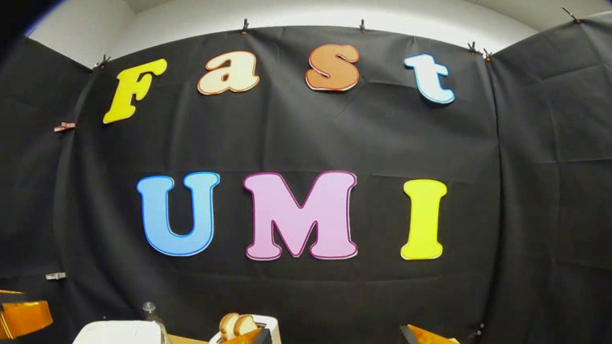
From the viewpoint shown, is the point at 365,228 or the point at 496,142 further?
the point at 496,142

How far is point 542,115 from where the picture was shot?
28.29 inches

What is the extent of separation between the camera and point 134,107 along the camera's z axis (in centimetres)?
83.6

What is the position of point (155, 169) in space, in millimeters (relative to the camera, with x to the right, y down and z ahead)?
(-533, -32, 816)

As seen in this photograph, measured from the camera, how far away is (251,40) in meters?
0.97

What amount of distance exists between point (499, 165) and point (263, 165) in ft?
3.12

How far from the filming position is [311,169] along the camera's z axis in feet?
2.78

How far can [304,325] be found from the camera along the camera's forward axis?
728 millimetres

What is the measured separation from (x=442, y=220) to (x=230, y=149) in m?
0.79

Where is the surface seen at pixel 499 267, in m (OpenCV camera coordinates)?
(0.789, 0.411, 0.779)

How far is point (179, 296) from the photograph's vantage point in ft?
2.40

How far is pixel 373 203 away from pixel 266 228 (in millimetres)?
356

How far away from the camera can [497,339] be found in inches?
24.51

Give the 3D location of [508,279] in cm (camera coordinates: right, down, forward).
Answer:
(80.0, 45.0, 71.5)

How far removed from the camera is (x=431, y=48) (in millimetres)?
1029

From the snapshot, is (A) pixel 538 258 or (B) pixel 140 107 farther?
(B) pixel 140 107

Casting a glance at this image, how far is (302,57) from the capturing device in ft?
3.14

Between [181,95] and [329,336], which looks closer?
[329,336]

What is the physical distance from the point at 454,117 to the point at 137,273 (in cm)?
140.0

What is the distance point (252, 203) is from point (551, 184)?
108.9cm

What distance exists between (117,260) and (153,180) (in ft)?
1.20
